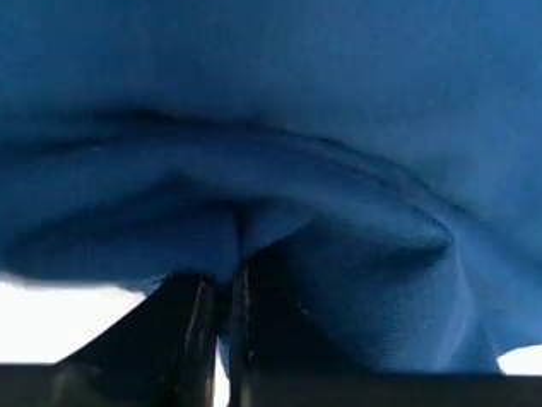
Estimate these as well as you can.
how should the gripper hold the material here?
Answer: pinch a fold firmly
I'm wondering how far the point at (64,134) is from the point at (281,103). (Unit: inches) Answer in a sentence.
Answer: I get 1.7 in.
If I'm looking through this camera, how far away is the point at (64,134), in inches? Answer in a sentence.
Answer: It's about 5.2 in away.
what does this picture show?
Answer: a close-up of dark blue fabric bunched up around the tips of a black gripper, with a bright white background peeking out below.
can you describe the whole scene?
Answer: blue fabric fills most of the view, smooth at the top and folded lower down. black gripper fingers come in from the bottom and seem to be pinching the material. small patches of bright white show at the lower left, bottom and lower right.
Range to the blue cloth near (260,62), in inches? Answer in a sentence.
Answer: It's about 5.0 in away.
